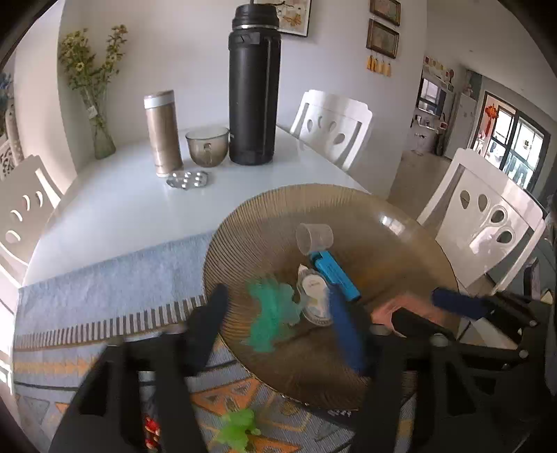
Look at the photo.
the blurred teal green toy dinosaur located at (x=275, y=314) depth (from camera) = 0.20 meters
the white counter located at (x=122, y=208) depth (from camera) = 0.34 meters
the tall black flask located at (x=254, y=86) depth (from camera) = 0.35 meters
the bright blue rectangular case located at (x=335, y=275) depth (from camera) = 0.24 meters
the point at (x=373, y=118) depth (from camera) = 0.50 meters
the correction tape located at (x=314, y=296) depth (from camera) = 0.22 meters
